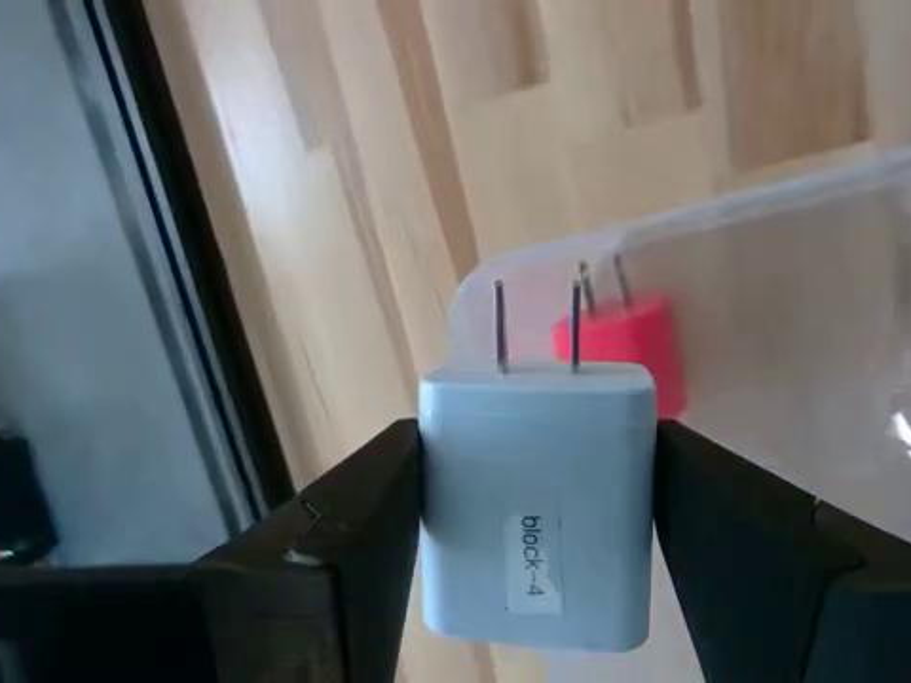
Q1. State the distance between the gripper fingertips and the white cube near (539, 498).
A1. 15 millimetres.

